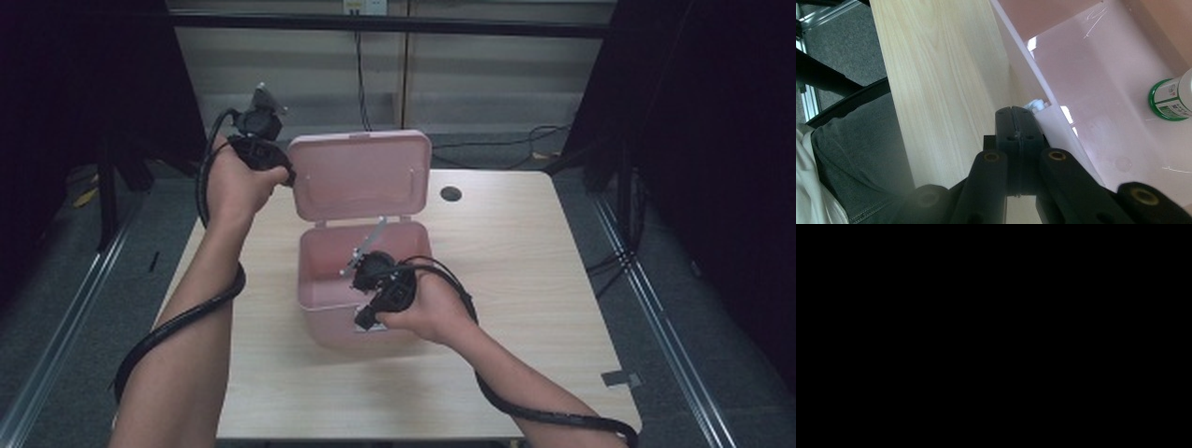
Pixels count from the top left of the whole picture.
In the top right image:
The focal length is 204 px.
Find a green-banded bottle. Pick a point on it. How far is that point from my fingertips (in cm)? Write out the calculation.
Where the fingertips would meet: pixel (1009, 123), depth ≈ 11.2 cm
Green-banded bottle: pixel (1172, 100), depth ≈ 16.8 cm
Ahead = object depth - fingertip depth = 16.8 - 11.2 = 5.6 cm
Right of the fingertips ≈ 14.0 cm
Down from the fingertips ≈ -1.6 cm
Straight-line distance = √(ahead² + right² + down²) = √(5.6² + 14.0² + (-1.6)²) = 15.2 cm
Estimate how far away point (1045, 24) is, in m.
0.216
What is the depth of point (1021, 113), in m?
0.106
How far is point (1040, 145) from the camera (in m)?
0.081
